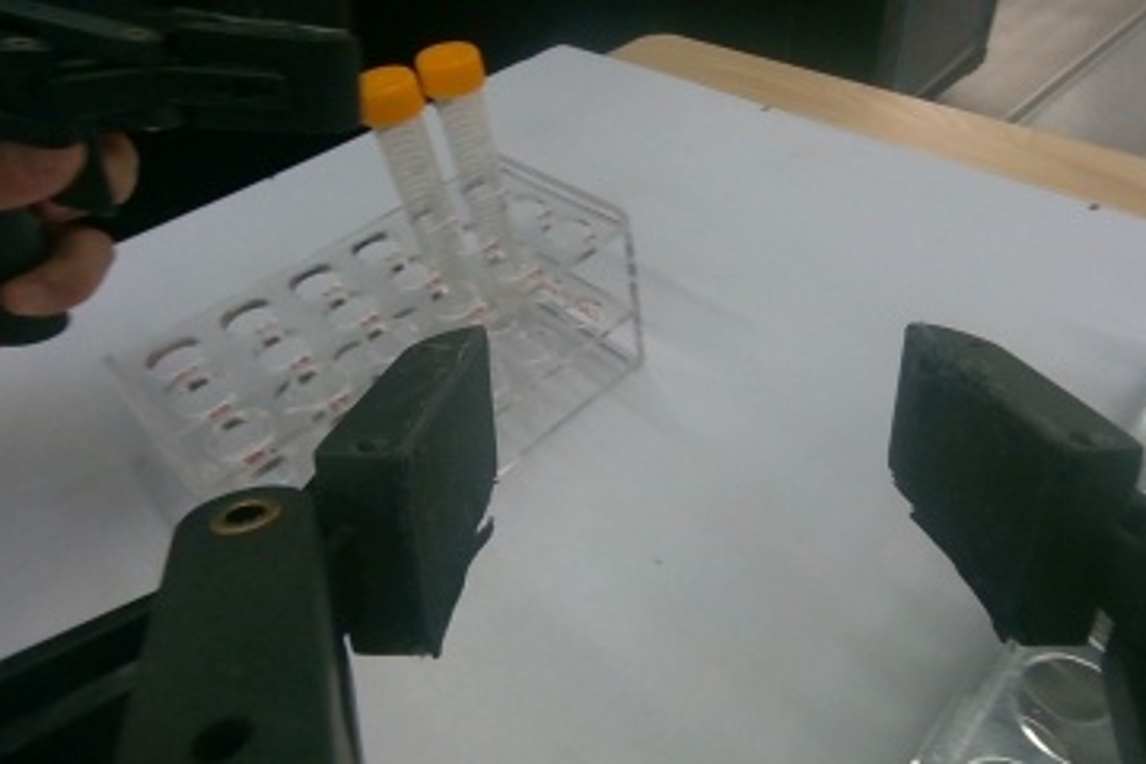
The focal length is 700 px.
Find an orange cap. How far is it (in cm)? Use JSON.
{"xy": [450, 71], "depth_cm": 22.4}
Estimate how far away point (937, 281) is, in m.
0.31
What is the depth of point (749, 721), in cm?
19.0
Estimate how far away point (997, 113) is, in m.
1.80
